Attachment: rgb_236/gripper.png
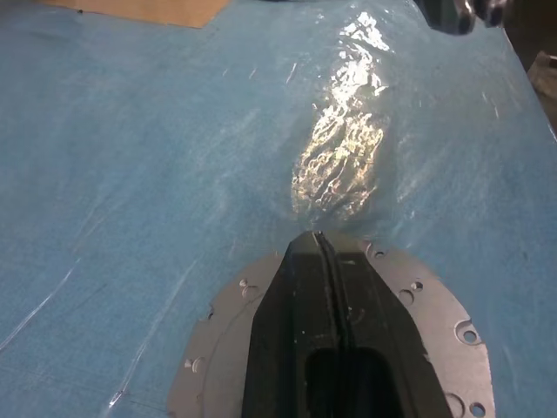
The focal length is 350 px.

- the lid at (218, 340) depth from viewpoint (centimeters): 11
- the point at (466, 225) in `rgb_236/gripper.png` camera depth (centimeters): 21
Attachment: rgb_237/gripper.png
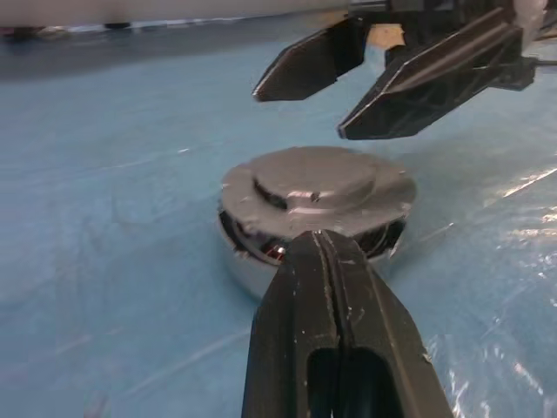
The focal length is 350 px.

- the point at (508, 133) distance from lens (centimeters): 31
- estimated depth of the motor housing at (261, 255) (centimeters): 14
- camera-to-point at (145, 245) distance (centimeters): 20
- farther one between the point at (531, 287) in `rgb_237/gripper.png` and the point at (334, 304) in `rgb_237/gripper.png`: point at (531, 287) in `rgb_237/gripper.png`
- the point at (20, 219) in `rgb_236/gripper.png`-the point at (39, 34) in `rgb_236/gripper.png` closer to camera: point at (20, 219) in `rgb_236/gripper.png`
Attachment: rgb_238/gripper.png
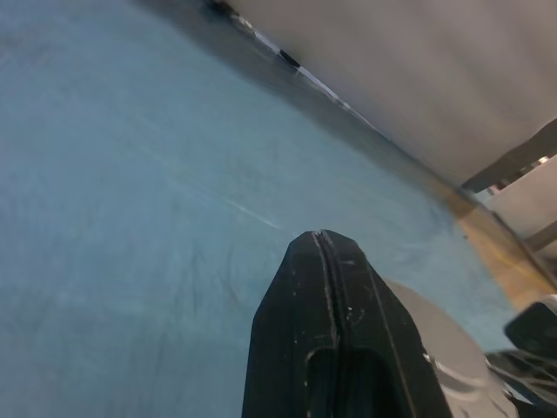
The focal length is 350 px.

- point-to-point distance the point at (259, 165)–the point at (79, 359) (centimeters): 21
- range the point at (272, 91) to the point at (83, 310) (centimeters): 39
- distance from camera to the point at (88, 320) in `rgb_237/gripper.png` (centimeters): 16
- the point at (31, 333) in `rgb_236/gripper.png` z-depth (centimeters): 16
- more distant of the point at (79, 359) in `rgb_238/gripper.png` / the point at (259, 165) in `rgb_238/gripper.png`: point at (259, 165) in `rgb_238/gripper.png`
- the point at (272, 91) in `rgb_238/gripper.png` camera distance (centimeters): 46
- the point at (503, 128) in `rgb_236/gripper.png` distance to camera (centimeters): 28
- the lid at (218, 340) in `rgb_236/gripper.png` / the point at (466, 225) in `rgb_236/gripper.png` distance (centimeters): 17
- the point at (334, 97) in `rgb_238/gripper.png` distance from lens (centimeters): 68
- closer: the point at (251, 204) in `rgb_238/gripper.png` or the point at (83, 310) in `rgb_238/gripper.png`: point at (83, 310) in `rgb_238/gripper.png`
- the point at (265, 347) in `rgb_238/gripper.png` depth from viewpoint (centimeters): 6
